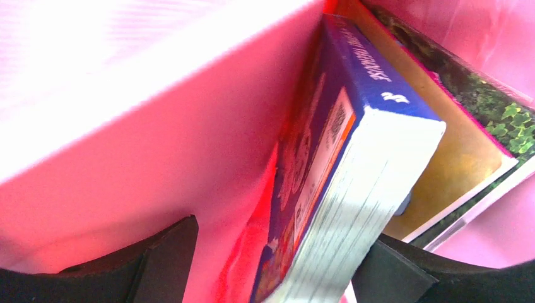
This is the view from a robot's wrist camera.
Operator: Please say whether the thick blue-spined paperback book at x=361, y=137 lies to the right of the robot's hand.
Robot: Yes.
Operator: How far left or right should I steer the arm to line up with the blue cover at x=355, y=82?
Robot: Probably 1.1 in to the right.
